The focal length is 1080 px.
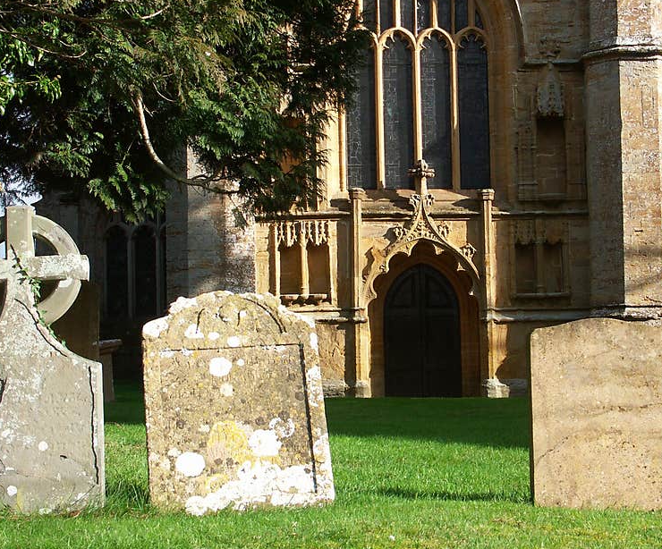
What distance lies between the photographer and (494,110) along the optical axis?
69.7 feet

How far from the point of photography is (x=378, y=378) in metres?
20.9

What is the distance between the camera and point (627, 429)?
7080mm

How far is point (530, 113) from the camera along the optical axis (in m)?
20.9

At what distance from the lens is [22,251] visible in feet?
24.1

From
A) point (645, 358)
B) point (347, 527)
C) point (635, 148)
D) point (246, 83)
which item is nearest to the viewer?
point (347, 527)

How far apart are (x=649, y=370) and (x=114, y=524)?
3576 millimetres

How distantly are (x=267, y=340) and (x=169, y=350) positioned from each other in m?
0.64

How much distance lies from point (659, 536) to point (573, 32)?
16.1 metres

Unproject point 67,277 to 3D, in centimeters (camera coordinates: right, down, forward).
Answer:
(-182, 2, 750)

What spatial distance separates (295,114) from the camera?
15242 mm

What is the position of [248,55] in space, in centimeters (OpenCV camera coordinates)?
(-104, -276, 1365)

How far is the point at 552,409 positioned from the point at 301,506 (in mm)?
1767

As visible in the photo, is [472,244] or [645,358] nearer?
[645,358]

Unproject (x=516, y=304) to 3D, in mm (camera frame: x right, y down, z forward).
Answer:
(3556, 574, 20565)

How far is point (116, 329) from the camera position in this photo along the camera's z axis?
2616 cm

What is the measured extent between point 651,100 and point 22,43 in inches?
489

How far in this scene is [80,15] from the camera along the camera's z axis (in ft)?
39.8

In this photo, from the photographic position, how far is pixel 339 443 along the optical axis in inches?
435

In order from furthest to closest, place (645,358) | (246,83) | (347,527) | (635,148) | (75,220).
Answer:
(75,220) > (635,148) > (246,83) > (645,358) > (347,527)

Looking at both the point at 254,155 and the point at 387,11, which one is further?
the point at 387,11

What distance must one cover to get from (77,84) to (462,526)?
26.9 feet

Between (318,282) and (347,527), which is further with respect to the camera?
(318,282)
